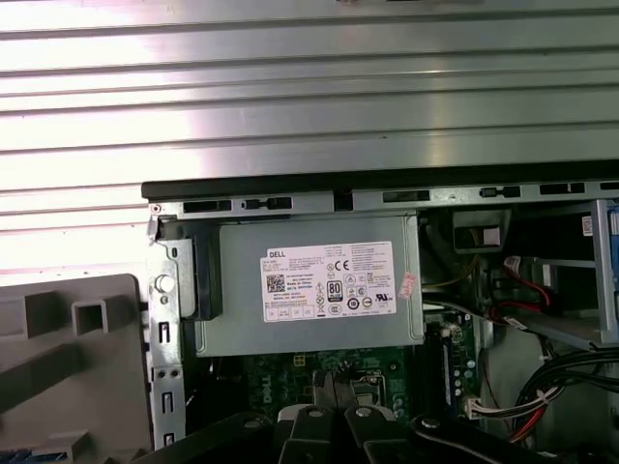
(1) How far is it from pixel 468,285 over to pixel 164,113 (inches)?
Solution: 13.6
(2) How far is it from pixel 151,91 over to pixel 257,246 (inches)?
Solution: 10.0
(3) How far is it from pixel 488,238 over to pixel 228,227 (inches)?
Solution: 6.1
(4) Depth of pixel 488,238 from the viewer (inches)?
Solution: 9.1
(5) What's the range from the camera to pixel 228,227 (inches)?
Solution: 8.7
